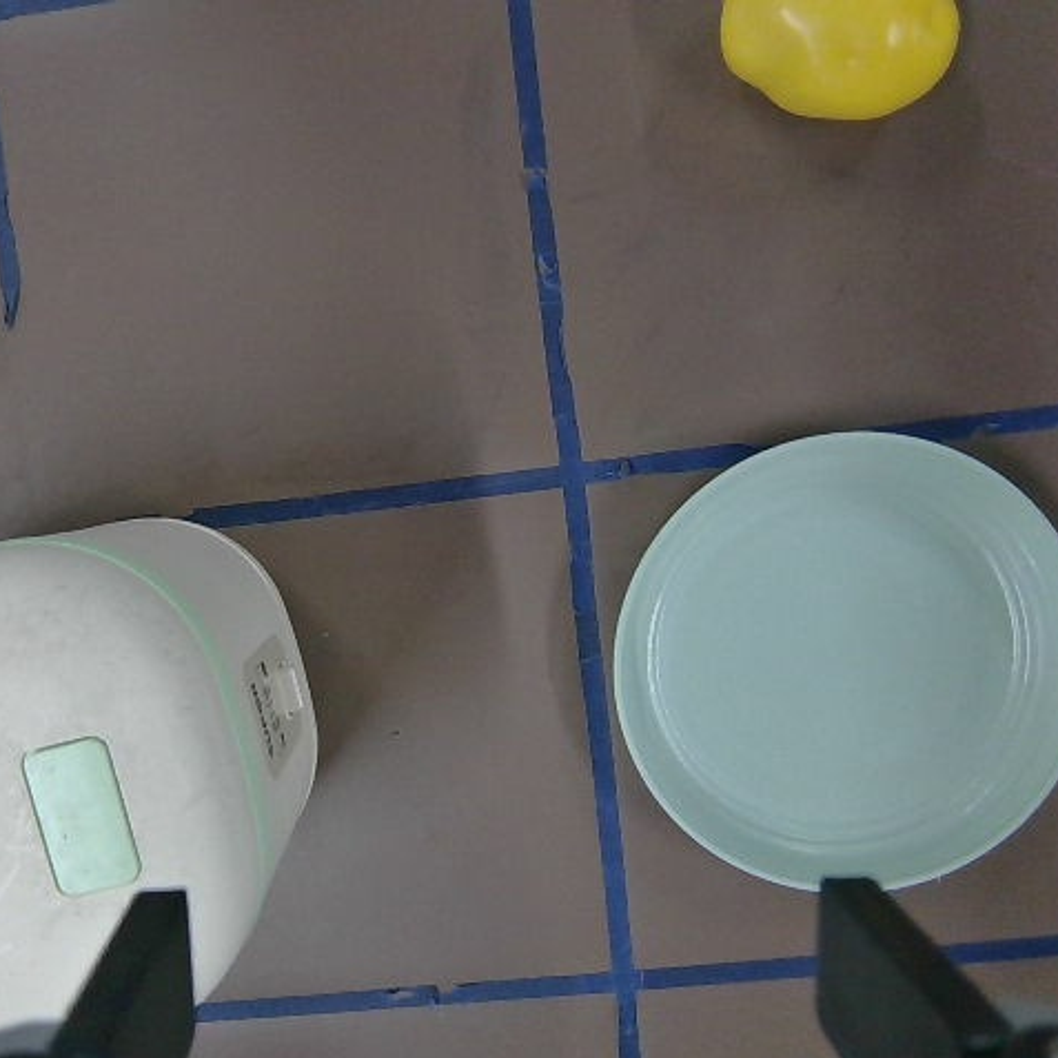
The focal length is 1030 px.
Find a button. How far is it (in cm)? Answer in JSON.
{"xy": [80, 817], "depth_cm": 30.0}
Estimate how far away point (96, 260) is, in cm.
47.1
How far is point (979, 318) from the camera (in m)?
0.445
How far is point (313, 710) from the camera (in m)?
0.483
